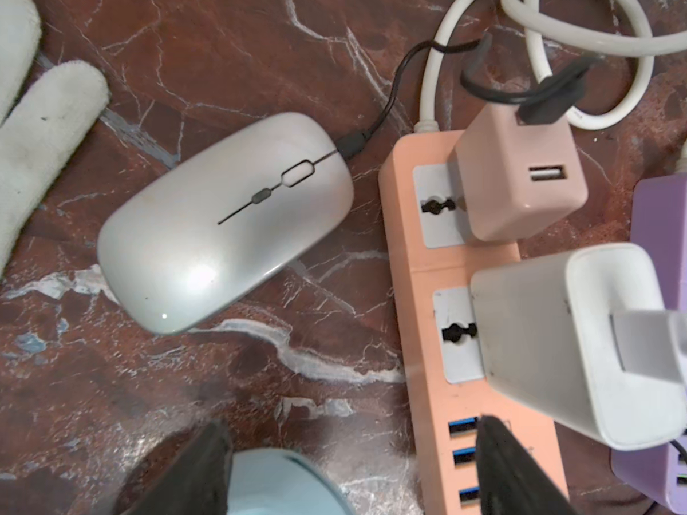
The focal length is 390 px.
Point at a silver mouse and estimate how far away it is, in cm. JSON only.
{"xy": [236, 213], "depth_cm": 15.7}
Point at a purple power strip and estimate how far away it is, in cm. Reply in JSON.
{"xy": [667, 229], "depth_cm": 20.4}
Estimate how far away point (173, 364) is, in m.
0.171
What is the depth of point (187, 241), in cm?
15.3
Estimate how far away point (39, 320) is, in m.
0.162
